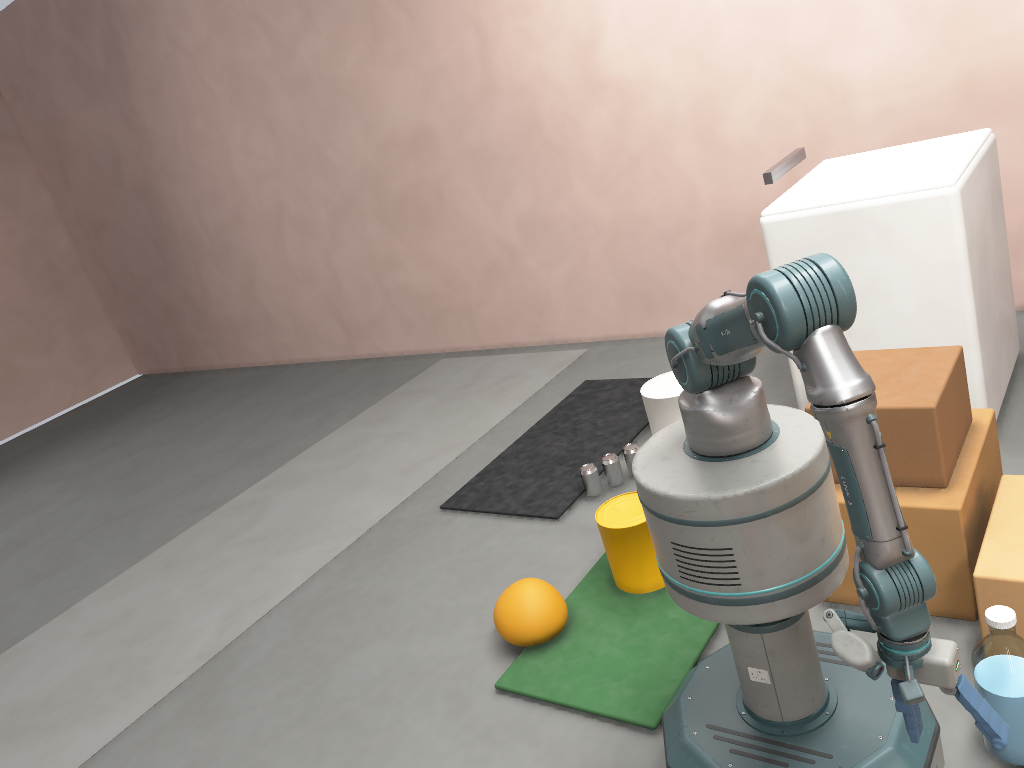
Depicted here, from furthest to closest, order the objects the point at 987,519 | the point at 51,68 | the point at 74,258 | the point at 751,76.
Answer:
the point at 74,258 → the point at 51,68 → the point at 751,76 → the point at 987,519

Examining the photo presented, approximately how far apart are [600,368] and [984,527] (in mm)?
2464

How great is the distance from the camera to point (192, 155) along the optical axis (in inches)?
244.85

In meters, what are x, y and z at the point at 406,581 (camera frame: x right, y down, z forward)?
(-0.375, 0.702, 2.978)

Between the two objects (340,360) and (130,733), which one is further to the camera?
(340,360)

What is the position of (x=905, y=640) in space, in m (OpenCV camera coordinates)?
(0.504, 0.329, 1.074)

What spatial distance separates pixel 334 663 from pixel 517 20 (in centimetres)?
319.7

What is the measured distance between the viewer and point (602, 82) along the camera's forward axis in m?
4.114

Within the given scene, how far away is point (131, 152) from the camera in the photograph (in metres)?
6.647

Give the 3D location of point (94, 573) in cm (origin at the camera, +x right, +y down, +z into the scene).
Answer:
(-195.2, 88.6, 391.9)

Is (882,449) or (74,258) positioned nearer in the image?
(882,449)

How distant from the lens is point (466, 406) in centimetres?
447.7

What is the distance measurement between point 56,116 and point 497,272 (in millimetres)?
4520

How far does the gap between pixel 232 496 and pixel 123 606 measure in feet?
2.984

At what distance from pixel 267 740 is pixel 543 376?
255.3cm

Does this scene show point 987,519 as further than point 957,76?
No

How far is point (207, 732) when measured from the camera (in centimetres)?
251.3

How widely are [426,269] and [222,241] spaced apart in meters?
2.061

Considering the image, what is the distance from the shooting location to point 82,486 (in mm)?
5291

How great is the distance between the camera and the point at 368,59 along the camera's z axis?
487.8 cm

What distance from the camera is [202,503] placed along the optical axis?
4.346m

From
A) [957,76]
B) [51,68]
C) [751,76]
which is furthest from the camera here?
[51,68]

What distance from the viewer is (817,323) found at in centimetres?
101.5
